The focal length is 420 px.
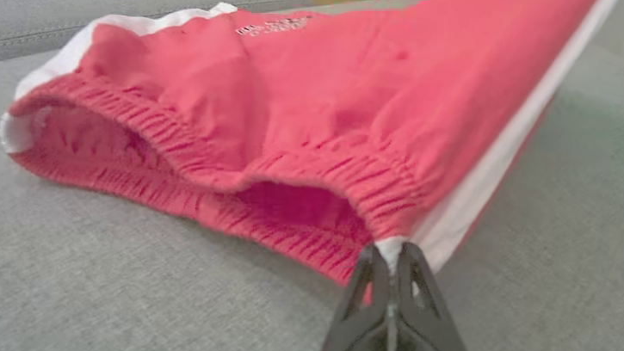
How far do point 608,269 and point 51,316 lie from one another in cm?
23.8

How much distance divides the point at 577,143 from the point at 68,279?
309 millimetres

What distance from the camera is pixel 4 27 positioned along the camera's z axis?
1.618ft

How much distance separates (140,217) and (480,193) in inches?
5.59

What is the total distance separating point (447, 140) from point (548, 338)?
9.7 cm

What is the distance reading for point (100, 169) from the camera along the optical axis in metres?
0.206

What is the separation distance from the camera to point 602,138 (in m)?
0.293

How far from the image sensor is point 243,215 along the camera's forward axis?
17.4 centimetres

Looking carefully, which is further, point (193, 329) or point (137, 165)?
point (137, 165)

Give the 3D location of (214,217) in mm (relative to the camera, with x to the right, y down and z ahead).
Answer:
(-38, 17, 179)

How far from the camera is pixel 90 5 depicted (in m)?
0.546

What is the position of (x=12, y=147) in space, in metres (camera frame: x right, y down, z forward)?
(-0.126, -0.011, 0.202)

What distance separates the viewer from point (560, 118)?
1.015 feet

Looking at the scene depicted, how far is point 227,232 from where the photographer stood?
0.175 metres

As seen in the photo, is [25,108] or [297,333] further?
[25,108]

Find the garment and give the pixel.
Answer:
(320, 101)

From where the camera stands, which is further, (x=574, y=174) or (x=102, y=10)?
(x=102, y=10)

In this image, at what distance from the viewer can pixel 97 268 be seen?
0.168m
